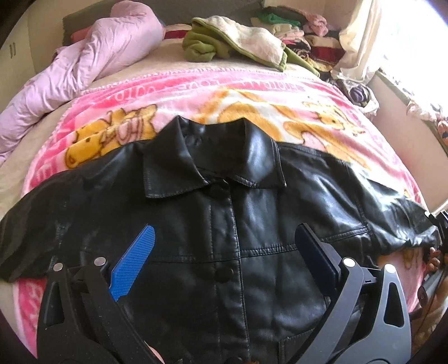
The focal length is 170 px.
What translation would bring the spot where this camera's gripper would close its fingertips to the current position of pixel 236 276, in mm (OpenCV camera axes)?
(13, 67, 30)

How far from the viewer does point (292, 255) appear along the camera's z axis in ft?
0.589

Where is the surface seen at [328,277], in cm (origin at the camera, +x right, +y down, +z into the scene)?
(5.2, 4.9, 6.4)

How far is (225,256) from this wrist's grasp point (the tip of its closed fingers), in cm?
6.4

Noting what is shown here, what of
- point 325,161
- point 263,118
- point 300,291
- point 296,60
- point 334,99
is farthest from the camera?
point 296,60

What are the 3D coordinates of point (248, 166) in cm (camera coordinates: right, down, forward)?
(3.3, -1.7, 22.6)

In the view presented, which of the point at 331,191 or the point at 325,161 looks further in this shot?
the point at 325,161

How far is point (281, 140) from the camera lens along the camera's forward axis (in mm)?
312

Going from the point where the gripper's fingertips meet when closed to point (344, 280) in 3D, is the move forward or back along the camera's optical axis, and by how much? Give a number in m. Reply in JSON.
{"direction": "back", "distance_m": 0.075}

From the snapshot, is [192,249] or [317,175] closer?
[192,249]

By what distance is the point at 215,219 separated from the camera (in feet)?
0.641

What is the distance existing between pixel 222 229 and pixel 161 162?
115 millimetres

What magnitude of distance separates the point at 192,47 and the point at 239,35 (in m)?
0.239

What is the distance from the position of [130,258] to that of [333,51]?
77.46 inches

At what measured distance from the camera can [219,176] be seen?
219 mm

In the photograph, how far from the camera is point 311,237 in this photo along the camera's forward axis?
90 mm

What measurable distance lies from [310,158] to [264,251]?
0.568ft

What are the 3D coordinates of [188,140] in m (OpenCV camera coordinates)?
(-0.054, -0.060, 0.262)

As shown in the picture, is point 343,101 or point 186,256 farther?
point 343,101

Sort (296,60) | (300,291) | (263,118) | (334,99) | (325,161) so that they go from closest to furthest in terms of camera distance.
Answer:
(300,291) → (325,161) → (263,118) → (334,99) → (296,60)

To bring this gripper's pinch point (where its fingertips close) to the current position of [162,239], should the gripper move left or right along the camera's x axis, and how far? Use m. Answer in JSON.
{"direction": "left", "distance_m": 0.067}

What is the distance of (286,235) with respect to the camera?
0.194 metres

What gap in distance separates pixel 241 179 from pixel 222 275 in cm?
11.8

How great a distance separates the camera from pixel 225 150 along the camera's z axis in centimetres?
25.1

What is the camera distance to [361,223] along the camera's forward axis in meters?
0.191

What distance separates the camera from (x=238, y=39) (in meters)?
0.589

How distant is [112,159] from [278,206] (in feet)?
0.781
